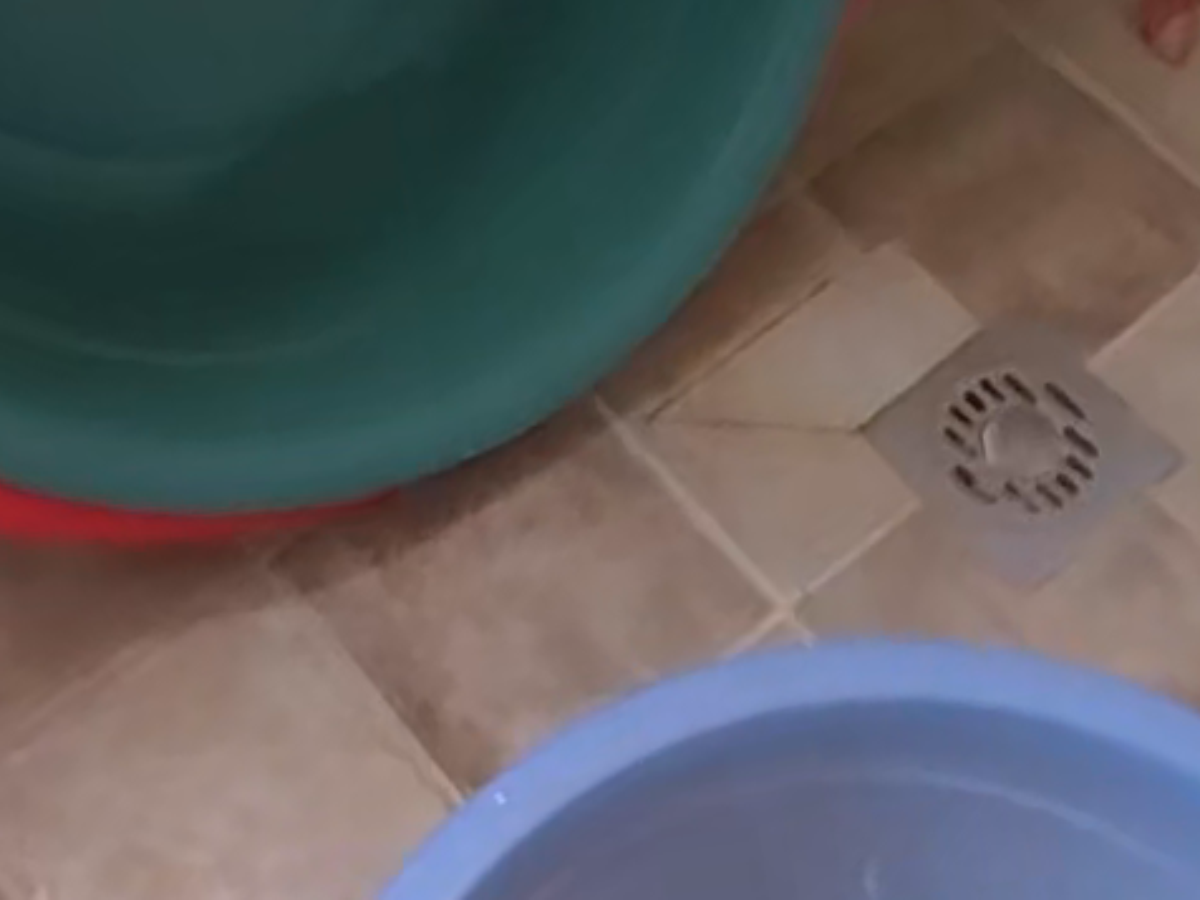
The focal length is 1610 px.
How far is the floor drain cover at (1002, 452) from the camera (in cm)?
69.8
